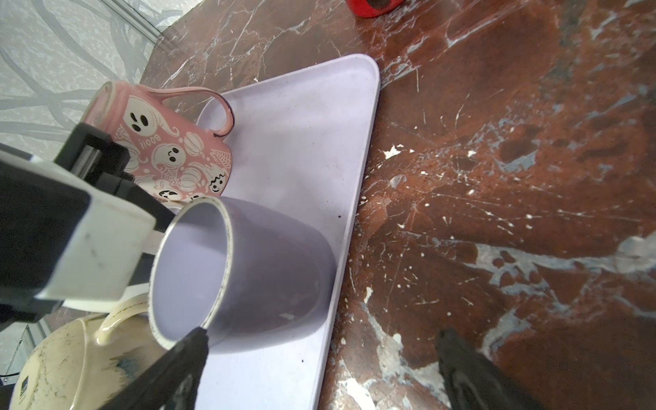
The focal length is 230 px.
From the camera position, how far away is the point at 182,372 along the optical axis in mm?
77

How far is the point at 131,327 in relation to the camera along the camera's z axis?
211 mm

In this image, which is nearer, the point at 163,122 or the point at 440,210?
the point at 440,210

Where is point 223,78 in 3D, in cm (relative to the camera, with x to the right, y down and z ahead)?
(-15.0, -18.7, 36.2)

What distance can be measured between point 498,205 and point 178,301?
195 millimetres

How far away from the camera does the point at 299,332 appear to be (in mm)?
153

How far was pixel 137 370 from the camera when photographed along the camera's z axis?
0.211 meters

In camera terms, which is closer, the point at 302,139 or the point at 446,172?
the point at 446,172

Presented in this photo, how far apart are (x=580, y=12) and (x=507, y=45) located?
0.035m

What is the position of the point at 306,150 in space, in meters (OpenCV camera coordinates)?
(-0.013, -0.050, 0.221)

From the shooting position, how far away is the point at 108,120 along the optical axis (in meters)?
0.184

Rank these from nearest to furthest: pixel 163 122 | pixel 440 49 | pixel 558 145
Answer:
pixel 558 145
pixel 440 49
pixel 163 122

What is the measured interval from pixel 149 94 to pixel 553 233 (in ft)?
1.038

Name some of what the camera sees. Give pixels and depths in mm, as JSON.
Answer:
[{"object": "pink ghost-print mug", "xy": [170, 149], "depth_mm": 220}]

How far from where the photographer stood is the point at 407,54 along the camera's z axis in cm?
19.5

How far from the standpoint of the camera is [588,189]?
0.116 m

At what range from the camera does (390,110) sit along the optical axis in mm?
188

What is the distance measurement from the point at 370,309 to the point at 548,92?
0.538 ft
